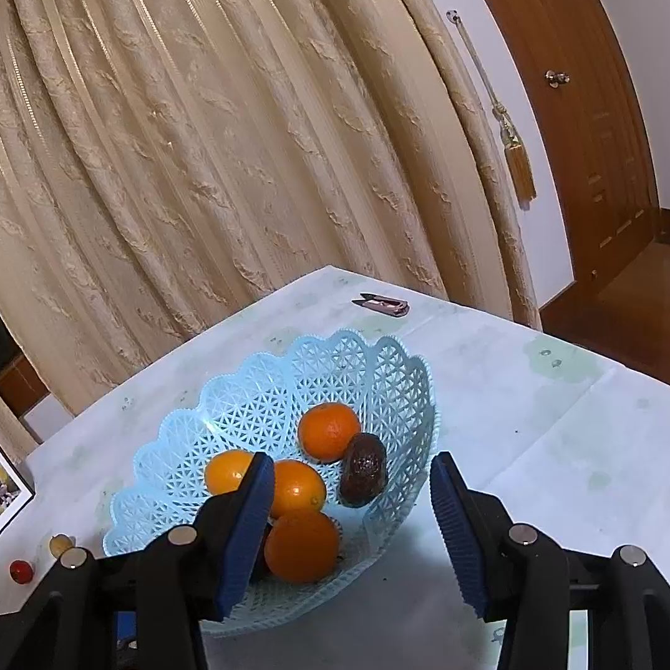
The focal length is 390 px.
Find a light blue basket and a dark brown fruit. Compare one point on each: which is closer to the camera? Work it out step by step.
Light blue basket: pixel (251, 408), depth ≈ 29.2 cm
Dark brown fruit: pixel (365, 459), depth ≈ 20.2 cm
Compare the depths: 20.2 < 29.2
Closer to the camera: dark brown fruit
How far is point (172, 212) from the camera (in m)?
0.71
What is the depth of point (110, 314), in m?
0.65
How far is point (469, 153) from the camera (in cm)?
81.9
